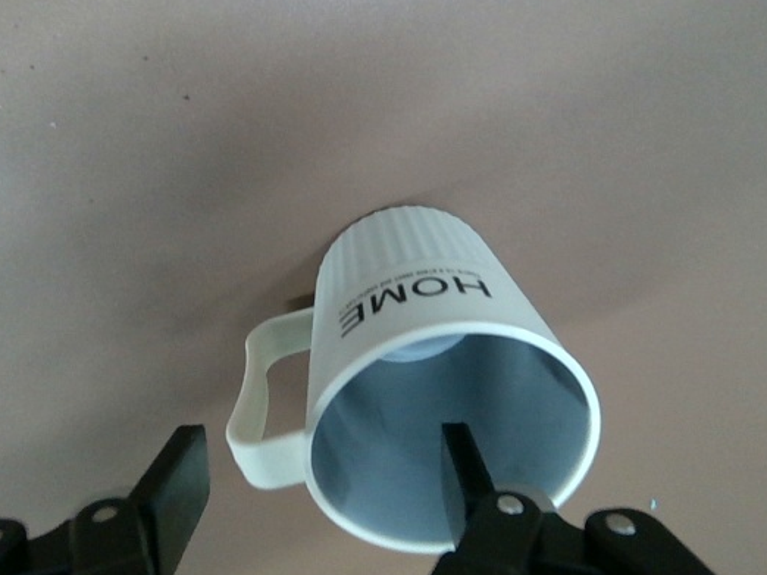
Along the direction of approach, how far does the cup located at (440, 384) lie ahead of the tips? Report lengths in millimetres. Approx. 67 millimetres.
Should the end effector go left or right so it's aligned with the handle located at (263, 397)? Confirmed: left.
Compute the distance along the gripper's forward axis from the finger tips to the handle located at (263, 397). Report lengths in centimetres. Approximately 4.6 centimetres.
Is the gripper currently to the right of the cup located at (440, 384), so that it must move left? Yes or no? no
